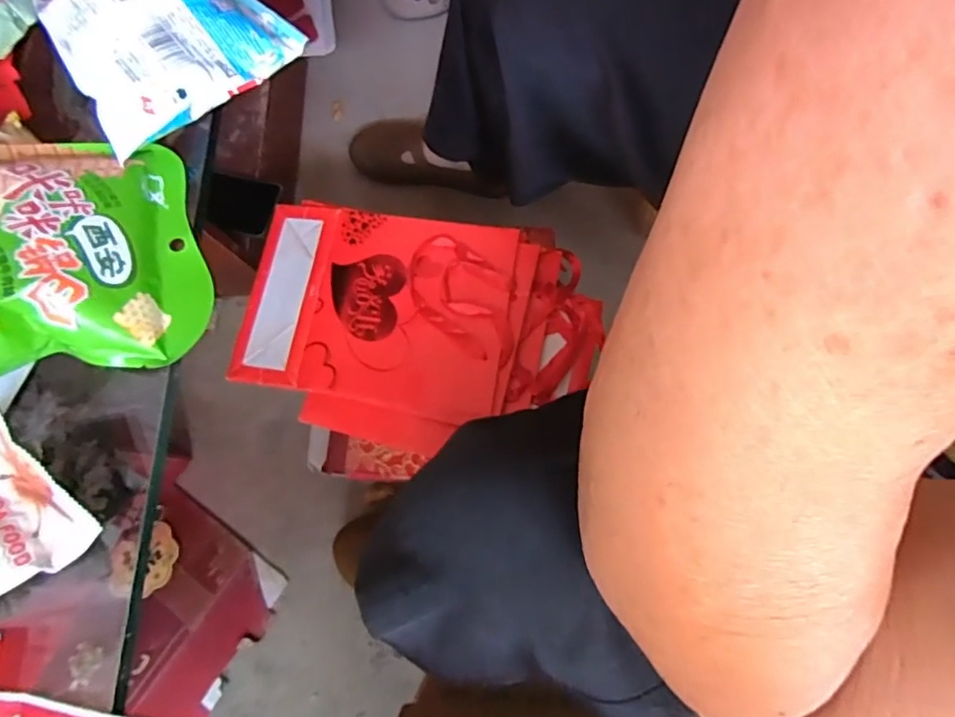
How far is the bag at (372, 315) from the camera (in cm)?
56.2
